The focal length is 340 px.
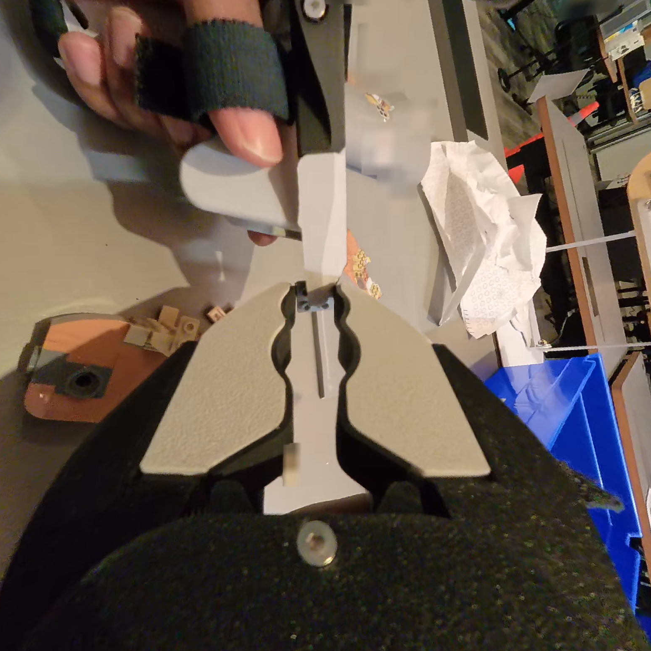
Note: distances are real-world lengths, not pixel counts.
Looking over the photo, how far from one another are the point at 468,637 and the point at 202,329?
0.550ft

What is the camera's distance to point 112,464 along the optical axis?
0.063 m

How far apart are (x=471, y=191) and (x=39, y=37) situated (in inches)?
13.97

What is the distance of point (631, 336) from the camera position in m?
3.279

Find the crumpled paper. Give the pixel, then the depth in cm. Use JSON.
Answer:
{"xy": [483, 248], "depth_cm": 33.8}

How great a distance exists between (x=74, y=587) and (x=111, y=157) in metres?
0.181

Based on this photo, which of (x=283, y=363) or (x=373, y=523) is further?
(x=283, y=363)

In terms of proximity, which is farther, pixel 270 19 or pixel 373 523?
pixel 270 19

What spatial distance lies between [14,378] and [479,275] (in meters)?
0.393

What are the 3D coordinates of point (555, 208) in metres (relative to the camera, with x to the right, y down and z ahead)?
(1.075, -0.555, 1.583)

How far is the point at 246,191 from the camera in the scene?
0.117 metres

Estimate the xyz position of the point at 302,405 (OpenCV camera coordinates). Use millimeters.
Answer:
(-16, 52, 225)

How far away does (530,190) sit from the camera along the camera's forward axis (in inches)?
62.44

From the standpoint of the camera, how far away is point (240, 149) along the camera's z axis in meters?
0.104

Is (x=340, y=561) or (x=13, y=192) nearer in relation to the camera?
(x=340, y=561)

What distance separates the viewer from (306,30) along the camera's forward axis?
0.090 metres

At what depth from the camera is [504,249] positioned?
1.220ft

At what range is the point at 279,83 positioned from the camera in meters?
0.099
